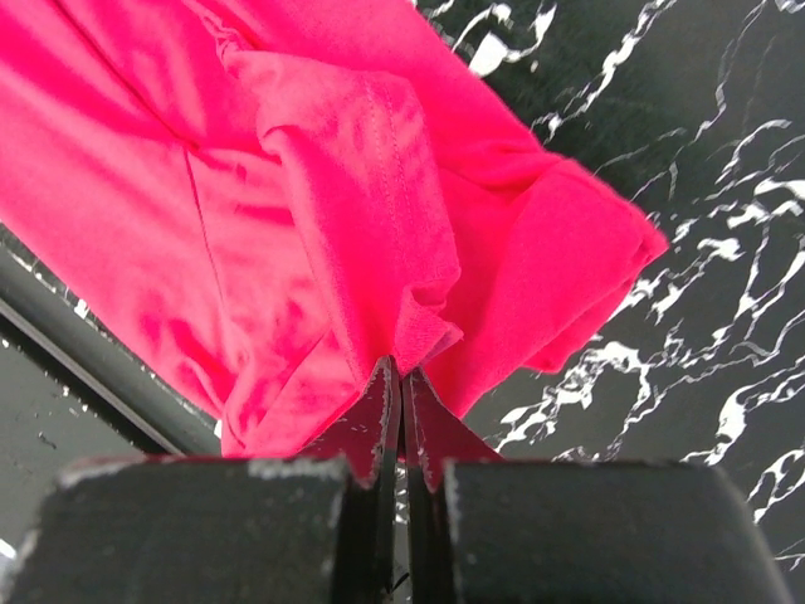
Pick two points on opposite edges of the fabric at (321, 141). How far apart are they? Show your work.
Real size ≈ 22.7 cm
Opposite edges: (132, 350), (427, 25)
Size in pixels = √((427 − 132)² + (350 − 25)²) = 439 px
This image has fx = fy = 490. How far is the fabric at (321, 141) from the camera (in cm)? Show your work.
Depth = focal length × real size / size in pixels = 490 × 22.7 / 439 = 25.3 cm
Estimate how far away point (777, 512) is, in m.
0.302
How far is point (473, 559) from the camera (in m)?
0.031
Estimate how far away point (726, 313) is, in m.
0.267
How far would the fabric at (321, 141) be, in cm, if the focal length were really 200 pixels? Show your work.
Depth = focal length × real size / size in pixels = 200 × 22.7 / 439 = 10.3 cm
